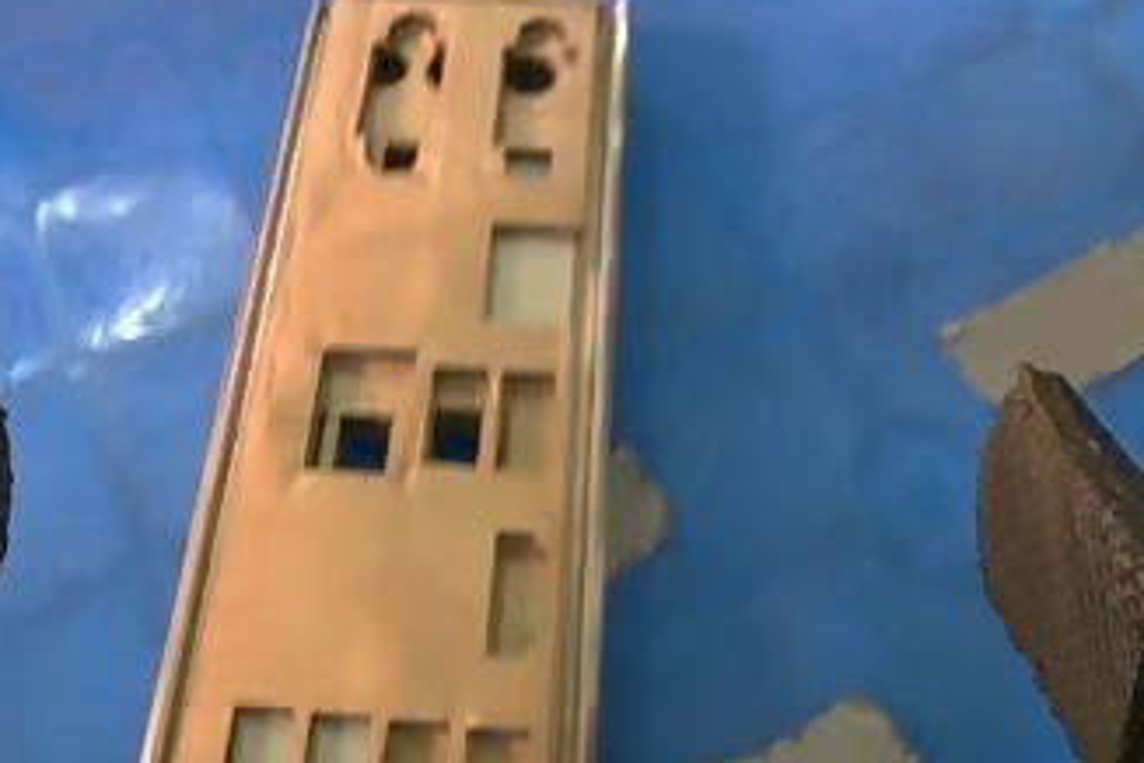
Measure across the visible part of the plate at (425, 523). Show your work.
True span: about 5.3 cm
Edges: (199, 509), (608, 531)
Span in the image = sqrt((608 - 199)^2 + (531 - 509)^2) = 410 px
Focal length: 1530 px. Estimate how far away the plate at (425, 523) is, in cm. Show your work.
Depth = focal length * true span / span in the image = 1530 * 5.3 / 410 = 19.8 cm
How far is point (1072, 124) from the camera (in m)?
0.245
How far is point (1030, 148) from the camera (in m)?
0.242
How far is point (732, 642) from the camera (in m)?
0.195
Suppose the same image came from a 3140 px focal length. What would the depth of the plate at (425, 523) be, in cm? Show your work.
Depth = focal length * true span / span in the image = 3140 * 5.3 / 410 = 40.6 cm
